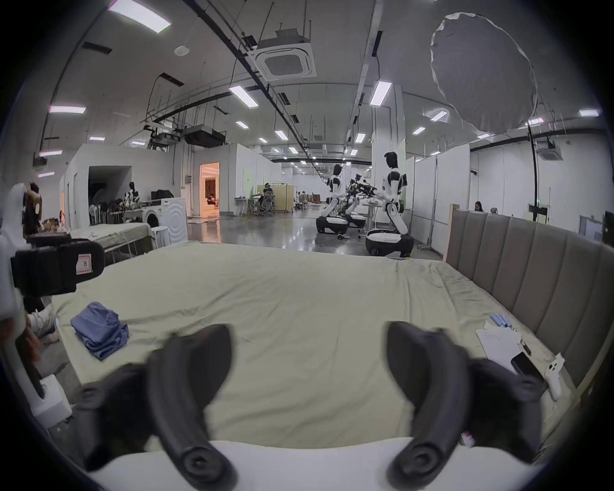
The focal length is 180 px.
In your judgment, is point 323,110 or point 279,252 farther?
point 323,110

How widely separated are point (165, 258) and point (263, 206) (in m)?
6.60

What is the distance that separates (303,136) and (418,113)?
5782 millimetres

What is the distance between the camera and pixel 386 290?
2.083 feet

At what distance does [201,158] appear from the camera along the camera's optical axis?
669.1cm

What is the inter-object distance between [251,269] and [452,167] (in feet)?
10.27

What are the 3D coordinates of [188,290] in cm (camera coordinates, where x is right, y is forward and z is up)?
(-42.7, 55.8, -16.3)

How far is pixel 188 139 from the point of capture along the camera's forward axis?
17.187ft

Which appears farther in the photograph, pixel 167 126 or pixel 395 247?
pixel 167 126

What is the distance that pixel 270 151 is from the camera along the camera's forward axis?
8599mm

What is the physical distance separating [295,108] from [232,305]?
8993 millimetres

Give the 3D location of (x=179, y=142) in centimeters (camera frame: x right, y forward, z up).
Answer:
(-545.3, 574.6, 443.6)

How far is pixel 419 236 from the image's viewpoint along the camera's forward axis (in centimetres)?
343.0

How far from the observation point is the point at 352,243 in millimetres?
3313

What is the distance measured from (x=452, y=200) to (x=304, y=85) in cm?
649.7

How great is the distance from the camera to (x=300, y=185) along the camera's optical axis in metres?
8.52

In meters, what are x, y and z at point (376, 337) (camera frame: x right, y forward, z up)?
(0.174, 0.397, -0.229)

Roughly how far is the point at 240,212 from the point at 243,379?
7.79 metres

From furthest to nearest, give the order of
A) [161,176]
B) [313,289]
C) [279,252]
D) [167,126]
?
1. [161,176]
2. [167,126]
3. [279,252]
4. [313,289]

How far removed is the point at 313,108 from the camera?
6671 mm

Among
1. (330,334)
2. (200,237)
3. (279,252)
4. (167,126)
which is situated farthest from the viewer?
(167,126)

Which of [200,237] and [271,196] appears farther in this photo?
[271,196]

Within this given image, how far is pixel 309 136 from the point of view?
27.560ft
